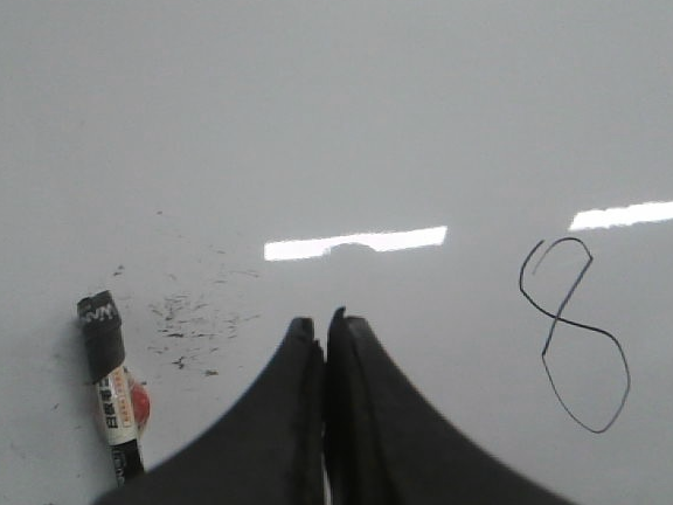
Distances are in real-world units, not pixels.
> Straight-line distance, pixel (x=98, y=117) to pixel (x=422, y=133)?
Somewhere around 20.4 centimetres.
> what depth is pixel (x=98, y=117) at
I'd estimate 34.4 centimetres.
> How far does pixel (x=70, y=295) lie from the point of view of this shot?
It's roughly 33.9 centimetres from the lens.
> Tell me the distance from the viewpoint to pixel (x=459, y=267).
38.0 centimetres from the camera.
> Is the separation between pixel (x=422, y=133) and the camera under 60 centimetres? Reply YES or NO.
YES
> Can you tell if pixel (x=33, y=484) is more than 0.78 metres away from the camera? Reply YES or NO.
NO
